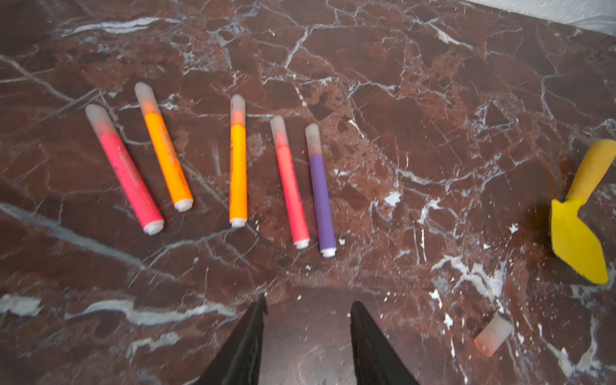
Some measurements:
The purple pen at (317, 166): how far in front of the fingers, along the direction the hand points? around 154 millimetres
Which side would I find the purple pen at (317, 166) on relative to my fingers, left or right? right
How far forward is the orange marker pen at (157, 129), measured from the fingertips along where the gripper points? around 154 millimetres
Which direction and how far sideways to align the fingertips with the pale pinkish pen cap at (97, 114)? 196 millimetres left
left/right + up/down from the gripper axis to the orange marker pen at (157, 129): 143 millimetres left / 44 millimetres up
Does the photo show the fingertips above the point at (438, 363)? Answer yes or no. yes
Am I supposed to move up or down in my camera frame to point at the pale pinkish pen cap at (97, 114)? up
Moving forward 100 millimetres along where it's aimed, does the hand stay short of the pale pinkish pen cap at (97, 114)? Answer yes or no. yes
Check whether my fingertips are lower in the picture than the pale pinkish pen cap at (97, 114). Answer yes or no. yes
